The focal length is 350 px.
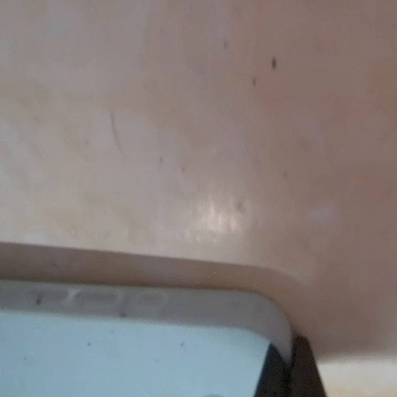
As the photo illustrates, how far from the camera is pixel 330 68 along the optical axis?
6.2cm

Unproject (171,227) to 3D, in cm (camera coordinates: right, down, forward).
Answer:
(-0.6, 0.6, 9.3)

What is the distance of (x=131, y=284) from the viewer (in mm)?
107

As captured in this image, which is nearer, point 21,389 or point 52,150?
point 52,150

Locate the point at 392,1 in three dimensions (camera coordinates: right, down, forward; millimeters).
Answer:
(33, -32, 53)

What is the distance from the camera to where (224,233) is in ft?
0.29

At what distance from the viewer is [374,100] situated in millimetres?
61

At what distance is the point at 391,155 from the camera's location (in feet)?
0.21

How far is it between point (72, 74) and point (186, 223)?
0.04 m

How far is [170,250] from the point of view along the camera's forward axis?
0.10 metres

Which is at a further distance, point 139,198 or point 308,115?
point 139,198

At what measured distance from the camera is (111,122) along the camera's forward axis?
85mm

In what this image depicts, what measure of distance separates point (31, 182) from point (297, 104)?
0.07 m

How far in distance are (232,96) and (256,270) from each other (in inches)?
1.64

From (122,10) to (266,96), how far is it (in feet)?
0.11

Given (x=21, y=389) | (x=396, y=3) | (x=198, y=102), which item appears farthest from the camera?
(x=21, y=389)

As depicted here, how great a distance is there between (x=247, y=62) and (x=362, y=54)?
2.2 centimetres

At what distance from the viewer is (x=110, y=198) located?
9.6 centimetres

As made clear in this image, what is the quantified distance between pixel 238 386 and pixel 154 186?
46 millimetres

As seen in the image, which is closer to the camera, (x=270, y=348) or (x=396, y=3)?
(x=396, y=3)

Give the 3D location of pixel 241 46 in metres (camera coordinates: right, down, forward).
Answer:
(0.008, -0.028, 0.066)

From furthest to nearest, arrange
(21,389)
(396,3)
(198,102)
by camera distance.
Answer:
1. (21,389)
2. (198,102)
3. (396,3)

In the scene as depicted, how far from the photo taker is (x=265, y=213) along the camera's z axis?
0.08 metres
